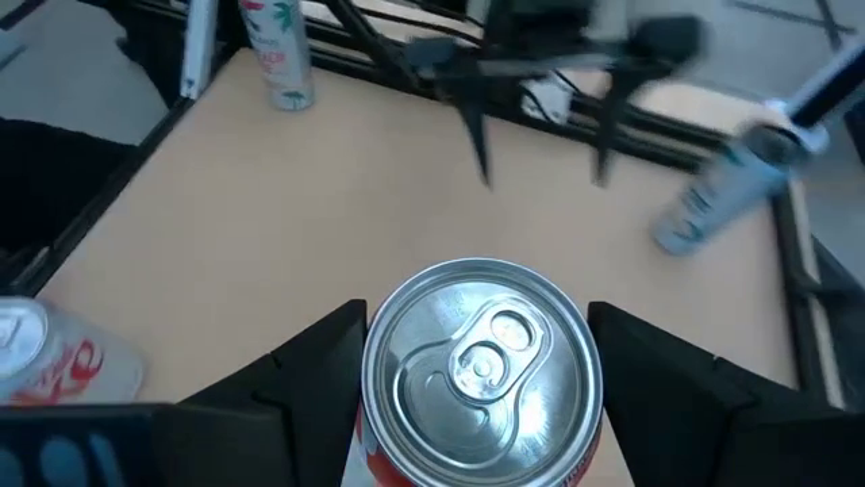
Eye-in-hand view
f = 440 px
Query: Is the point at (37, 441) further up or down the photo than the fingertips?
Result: Down.
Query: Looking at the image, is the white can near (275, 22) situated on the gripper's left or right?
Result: left
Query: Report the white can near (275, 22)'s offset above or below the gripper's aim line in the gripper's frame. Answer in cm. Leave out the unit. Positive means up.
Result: 11.3
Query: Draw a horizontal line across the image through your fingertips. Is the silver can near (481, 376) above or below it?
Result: Below.
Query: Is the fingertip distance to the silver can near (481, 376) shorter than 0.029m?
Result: Yes.
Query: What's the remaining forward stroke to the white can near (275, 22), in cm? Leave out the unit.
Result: 39.2
